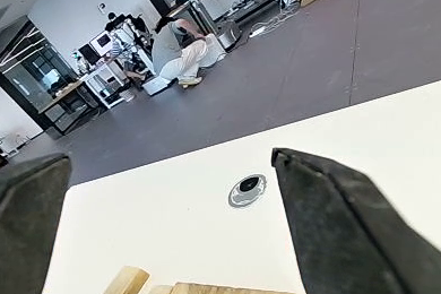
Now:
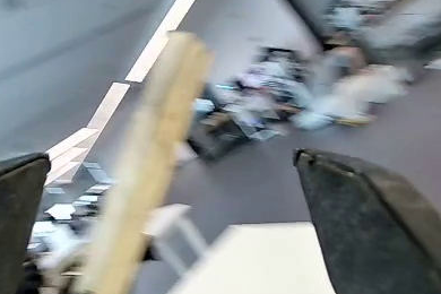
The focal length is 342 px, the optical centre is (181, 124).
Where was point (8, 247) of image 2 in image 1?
on the gripper
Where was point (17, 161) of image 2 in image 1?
on the gripper
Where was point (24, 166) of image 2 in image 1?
on the gripper
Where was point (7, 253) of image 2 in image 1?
on the gripper
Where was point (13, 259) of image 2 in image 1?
on the gripper
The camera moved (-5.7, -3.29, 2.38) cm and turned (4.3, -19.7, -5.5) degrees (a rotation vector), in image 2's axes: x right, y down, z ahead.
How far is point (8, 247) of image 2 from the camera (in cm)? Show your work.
In image 1: it moves with the camera, so can't triangulate
Depth by eye ≈ 7.6 cm
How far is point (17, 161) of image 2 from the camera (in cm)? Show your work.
In image 1: it moves with the camera, so can't triangulate
Depth by eye ≈ 8.7 cm
